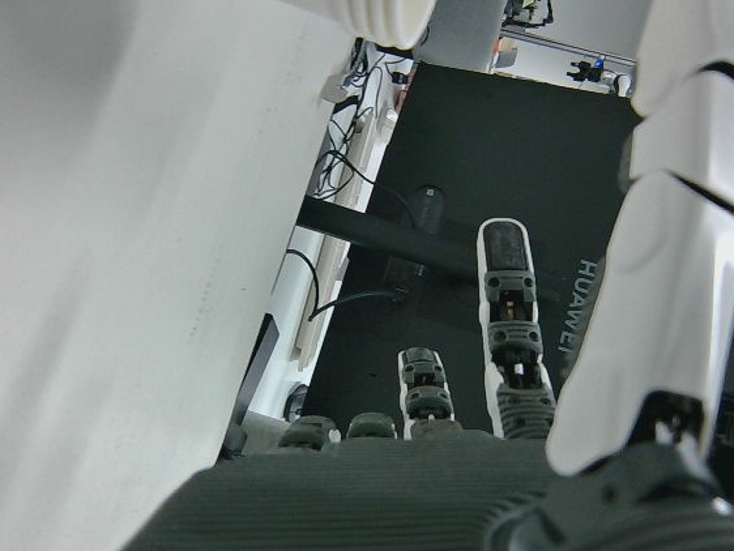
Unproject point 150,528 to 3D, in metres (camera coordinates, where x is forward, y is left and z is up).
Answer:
(0.092, 0.033, -0.038)

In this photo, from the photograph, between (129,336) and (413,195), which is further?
(413,195)

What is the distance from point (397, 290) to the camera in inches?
27.94

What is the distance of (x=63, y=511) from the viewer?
31.2 centimetres

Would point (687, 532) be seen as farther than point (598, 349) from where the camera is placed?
No

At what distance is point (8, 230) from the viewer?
0.737 feet

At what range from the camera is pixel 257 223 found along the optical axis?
0.47m

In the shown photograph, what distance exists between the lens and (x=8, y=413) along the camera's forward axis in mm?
252

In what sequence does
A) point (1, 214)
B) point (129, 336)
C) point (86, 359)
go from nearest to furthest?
1. point (1, 214)
2. point (86, 359)
3. point (129, 336)

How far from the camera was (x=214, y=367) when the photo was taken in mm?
461

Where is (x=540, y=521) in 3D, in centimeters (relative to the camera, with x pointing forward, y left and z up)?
(8.2, -2.4, -3.4)

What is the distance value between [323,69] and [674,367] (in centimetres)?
47.5

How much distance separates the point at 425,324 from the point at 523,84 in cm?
32.7

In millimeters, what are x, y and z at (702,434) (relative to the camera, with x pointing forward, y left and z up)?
(83, -47, -22)

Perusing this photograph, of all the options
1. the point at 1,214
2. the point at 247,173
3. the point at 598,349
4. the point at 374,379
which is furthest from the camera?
the point at 374,379

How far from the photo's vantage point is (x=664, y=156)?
0.303ft

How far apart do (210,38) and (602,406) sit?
0.993 ft

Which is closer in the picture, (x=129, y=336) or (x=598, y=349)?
(x=598, y=349)

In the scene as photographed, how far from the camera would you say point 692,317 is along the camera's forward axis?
0.271ft

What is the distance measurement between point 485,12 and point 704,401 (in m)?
1.94

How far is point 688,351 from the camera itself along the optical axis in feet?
0.27

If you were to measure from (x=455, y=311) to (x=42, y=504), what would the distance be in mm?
476

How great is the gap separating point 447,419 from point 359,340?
0.49 m
